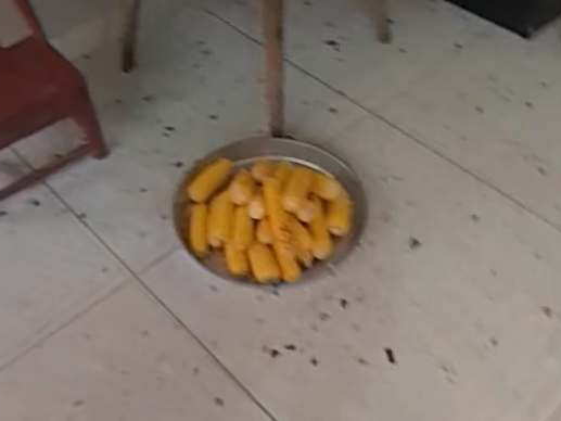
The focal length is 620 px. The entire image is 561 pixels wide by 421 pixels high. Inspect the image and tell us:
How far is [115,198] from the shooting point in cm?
176.3

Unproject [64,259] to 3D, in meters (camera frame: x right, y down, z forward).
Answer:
(-0.568, 0.130, 1.616)

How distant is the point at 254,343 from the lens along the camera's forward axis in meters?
1.408

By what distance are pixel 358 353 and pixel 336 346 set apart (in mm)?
50

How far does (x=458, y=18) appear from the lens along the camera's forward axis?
2.232 m

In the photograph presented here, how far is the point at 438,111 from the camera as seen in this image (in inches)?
75.88

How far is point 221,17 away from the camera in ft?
7.162

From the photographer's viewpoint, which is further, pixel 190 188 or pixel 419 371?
pixel 190 188

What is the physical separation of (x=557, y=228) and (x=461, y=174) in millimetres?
285

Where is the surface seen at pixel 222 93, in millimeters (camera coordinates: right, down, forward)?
(-190, -385, 2037)

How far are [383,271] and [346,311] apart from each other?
14.9cm

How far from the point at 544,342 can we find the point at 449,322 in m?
0.210

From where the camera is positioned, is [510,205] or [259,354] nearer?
[259,354]

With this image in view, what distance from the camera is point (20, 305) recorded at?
150.1 centimetres

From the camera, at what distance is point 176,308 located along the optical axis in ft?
4.827

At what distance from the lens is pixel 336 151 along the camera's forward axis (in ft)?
5.834

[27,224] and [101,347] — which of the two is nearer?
[101,347]

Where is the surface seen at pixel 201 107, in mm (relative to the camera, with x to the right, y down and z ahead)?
(-259, -335, 2016)

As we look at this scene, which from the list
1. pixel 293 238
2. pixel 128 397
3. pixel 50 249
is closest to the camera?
pixel 128 397

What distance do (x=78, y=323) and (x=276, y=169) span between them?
644 millimetres

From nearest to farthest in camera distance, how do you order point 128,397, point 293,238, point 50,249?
point 128,397
point 293,238
point 50,249

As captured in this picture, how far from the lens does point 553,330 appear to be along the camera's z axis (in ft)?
4.656

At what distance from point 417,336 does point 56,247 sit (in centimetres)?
96.1
